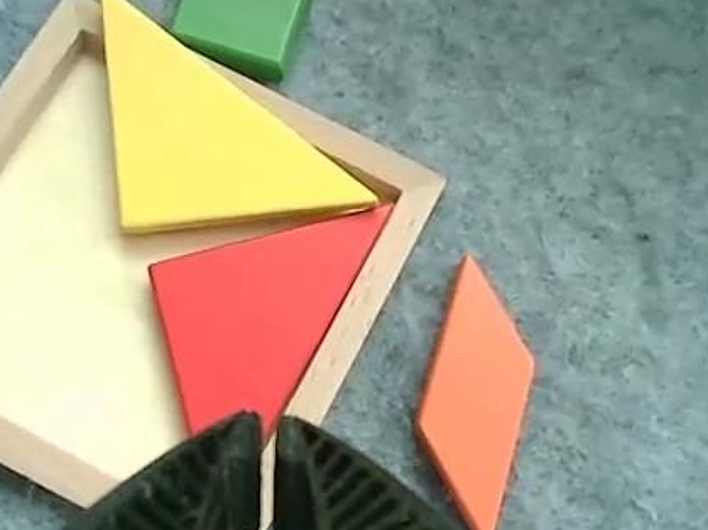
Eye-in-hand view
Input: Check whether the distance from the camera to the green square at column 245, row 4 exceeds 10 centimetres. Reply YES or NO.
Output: YES
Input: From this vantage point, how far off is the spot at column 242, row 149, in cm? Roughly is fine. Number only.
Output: 20
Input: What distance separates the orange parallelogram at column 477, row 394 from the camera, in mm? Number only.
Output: 194
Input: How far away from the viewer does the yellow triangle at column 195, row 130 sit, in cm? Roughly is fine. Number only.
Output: 20
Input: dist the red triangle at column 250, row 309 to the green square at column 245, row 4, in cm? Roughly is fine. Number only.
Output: 9
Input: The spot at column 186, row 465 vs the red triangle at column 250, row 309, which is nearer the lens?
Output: spot at column 186, row 465
